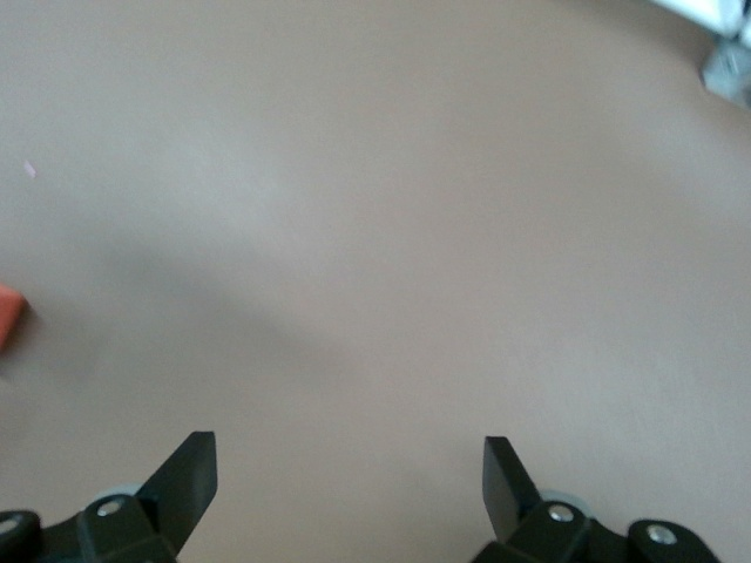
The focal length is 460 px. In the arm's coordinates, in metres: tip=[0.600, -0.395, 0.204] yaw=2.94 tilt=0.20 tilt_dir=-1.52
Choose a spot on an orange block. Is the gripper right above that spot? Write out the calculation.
Orange block: at (12, 299)
Where the gripper would land: (380, 389)
Offset right in the image ~ -0.319 m
Offset up in the image ~ 0.080 m
Image right, in the arm's axes = (cos(yaw), sin(yaw)) = (cos(2.94), sin(2.94)) = (-0.980, 0.200)
Image up, in the arm's axes = (-sin(yaw), cos(yaw)) = (-0.200, -0.980)
Move = offset right * image right + offset up * image up = -0.319 * (-0.980, 0.200) + 0.080 * (-0.200, -0.980) = (0.297, -0.142) m
Target = tip + move = (0.600, -0.395) + (0.297, -0.142) = (0.897, -0.537) m
Distance to move = sqrt(0.297**2 + (-0.142)**2) = 0.329 m
Lined up (within 0.02 m)? 0.329 >= 0.02, so no
